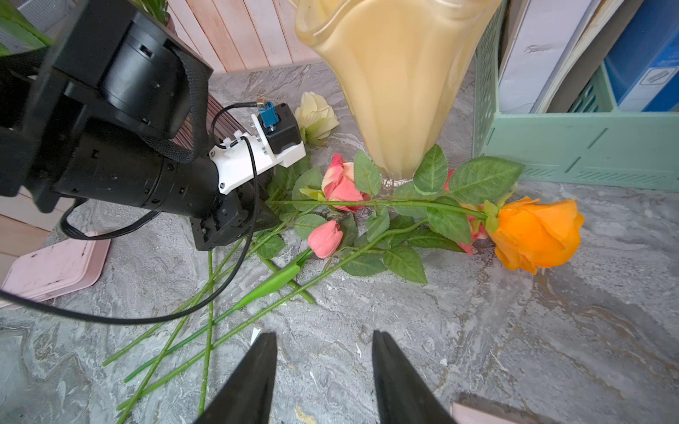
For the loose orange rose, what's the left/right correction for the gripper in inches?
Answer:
right: 6.9 inches
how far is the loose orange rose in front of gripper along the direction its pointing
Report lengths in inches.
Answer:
approximately 4.3 inches
